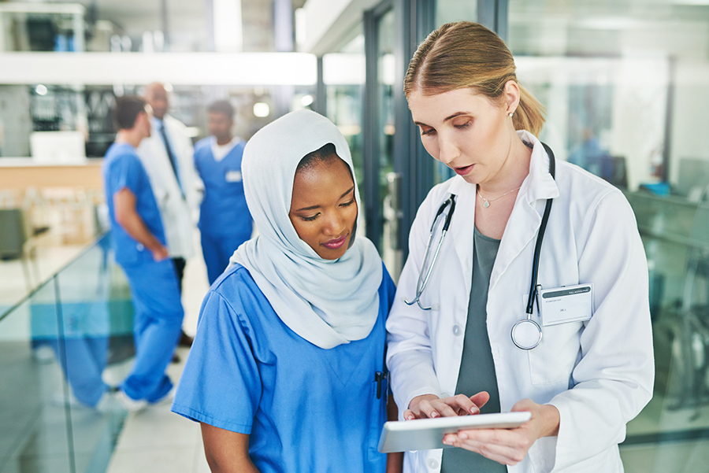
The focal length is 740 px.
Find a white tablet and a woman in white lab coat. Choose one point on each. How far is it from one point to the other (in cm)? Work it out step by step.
White tablet: pixel (440, 428), depth ≈ 97.2 cm
Woman in white lab coat: pixel (500, 274), depth ≈ 120.7 cm
Difference in the image plane ≈ 22.8 cm
Depth difference = 120.7 - 97.2 = 23.5 cm
Distance = √(difference in the image plane² + depth difference²) = √(22.8² + 23.5²) = 32.7 cm
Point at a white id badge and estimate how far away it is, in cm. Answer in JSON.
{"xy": [566, 304], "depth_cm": 113.0}
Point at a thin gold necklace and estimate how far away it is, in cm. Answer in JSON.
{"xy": [495, 198], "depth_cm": 129.7}
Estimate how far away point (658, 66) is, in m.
1.620
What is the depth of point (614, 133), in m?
1.848
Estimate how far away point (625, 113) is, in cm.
179.1
